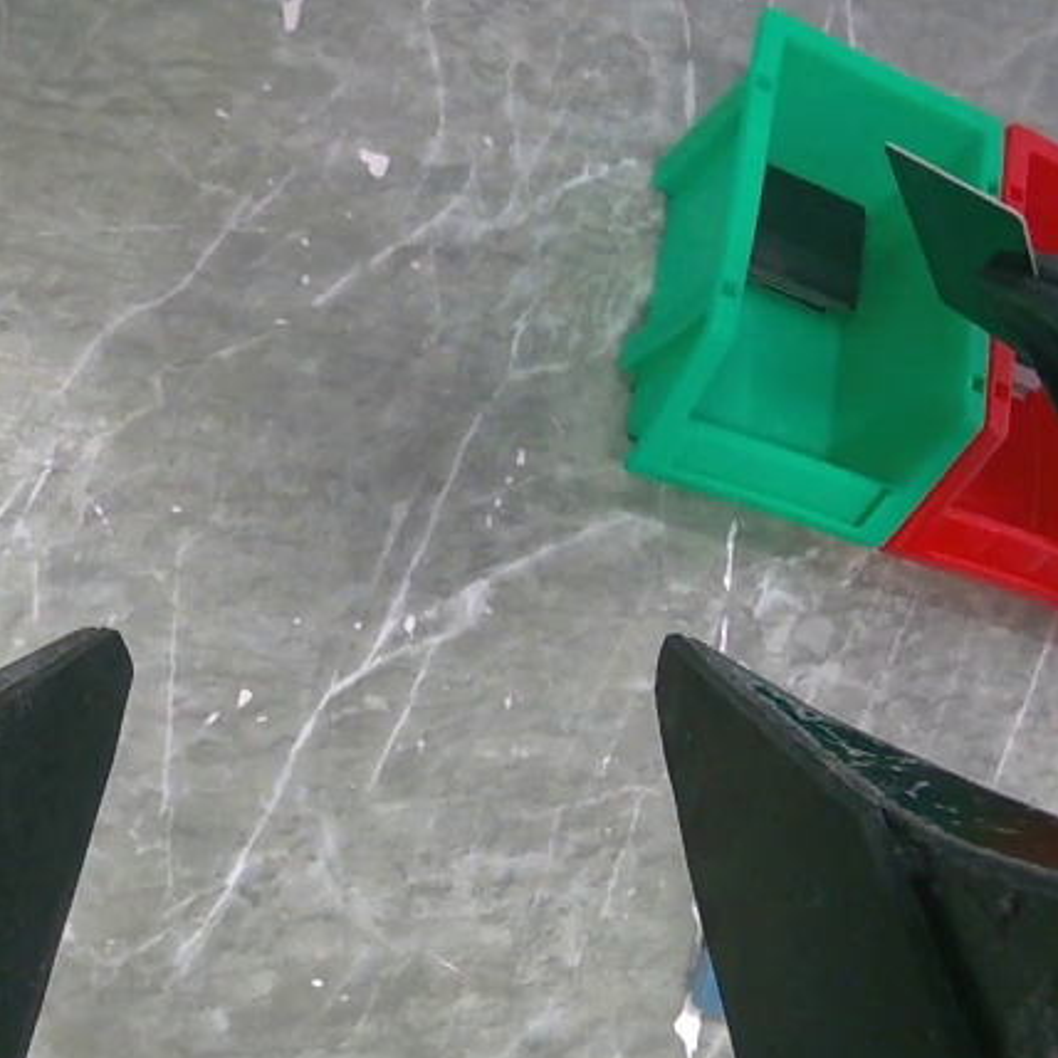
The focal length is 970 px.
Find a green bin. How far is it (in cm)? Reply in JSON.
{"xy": [816, 418], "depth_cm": 43.9}
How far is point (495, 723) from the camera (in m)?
0.371
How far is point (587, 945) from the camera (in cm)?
36.6
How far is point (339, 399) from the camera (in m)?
0.376
